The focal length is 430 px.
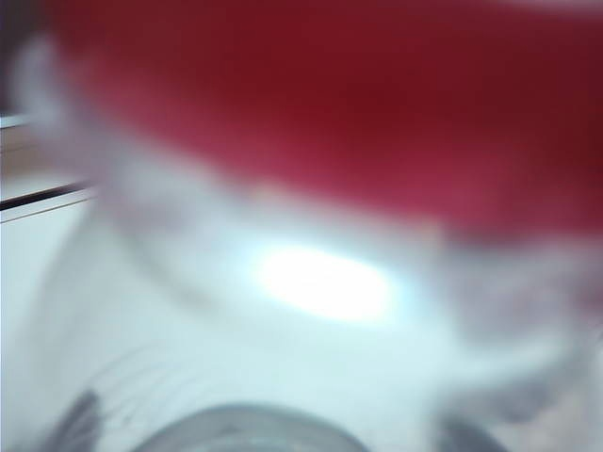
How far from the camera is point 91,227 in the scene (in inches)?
13.07

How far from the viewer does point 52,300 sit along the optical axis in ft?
0.88

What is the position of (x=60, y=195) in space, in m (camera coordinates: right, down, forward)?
(-0.207, -0.027, 0.359)

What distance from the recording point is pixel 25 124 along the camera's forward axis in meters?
0.45

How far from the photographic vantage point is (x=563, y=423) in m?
0.25

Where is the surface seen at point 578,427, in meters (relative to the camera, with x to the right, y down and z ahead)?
(0.157, 0.117, 0.249)

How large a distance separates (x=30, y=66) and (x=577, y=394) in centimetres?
52.0

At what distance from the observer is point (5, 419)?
0.20m

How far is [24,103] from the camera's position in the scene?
16.90 inches

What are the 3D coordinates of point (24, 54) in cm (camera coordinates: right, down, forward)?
(-26.6, -16.1, 39.8)

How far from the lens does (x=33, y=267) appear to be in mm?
289

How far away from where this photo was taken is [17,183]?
36.3cm

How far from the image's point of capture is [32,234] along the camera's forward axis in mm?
315
